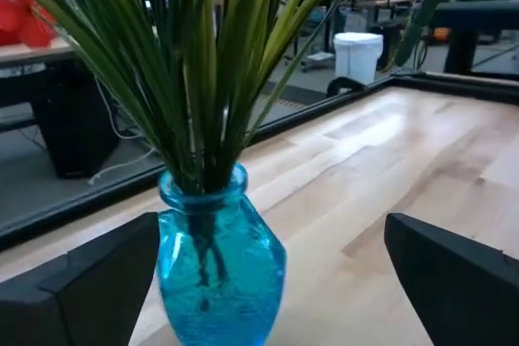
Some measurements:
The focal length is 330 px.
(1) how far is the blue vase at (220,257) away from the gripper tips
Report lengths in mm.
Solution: ~60 millimetres.
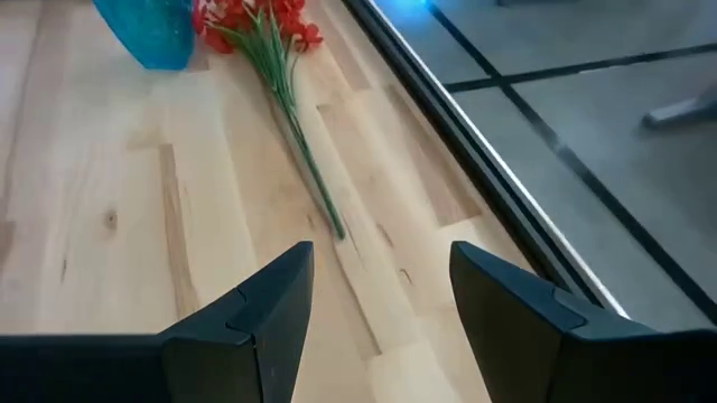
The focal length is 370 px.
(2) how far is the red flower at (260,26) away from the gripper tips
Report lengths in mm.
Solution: ~356 millimetres.
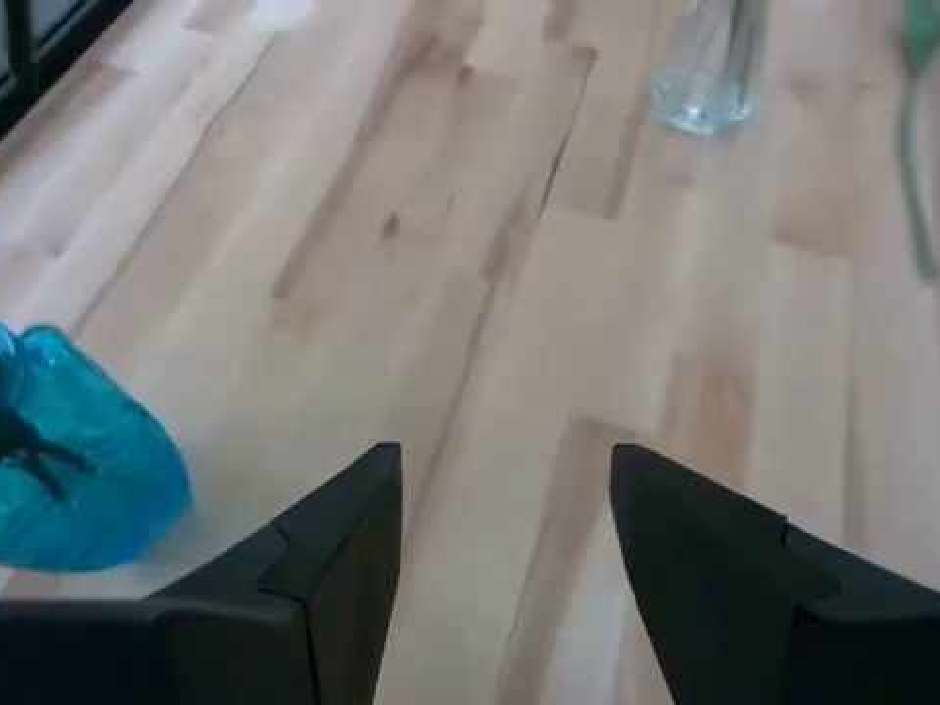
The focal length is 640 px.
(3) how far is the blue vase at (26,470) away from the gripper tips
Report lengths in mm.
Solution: ~180 millimetres.
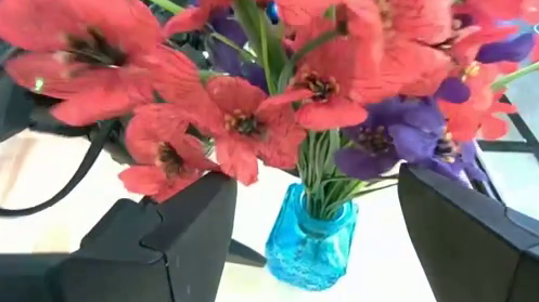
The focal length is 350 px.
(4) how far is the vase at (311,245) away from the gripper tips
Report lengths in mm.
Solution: ~182 millimetres.
